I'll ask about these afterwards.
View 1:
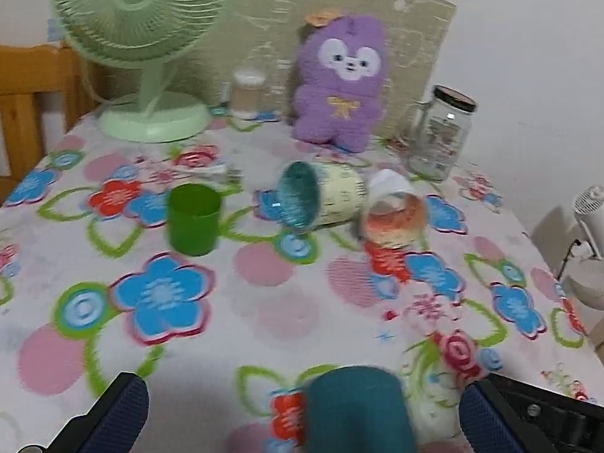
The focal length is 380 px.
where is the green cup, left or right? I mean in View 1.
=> left
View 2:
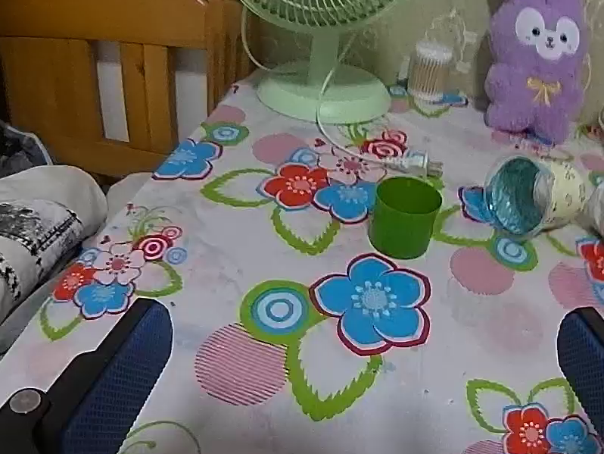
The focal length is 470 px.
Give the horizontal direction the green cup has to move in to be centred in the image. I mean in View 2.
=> left
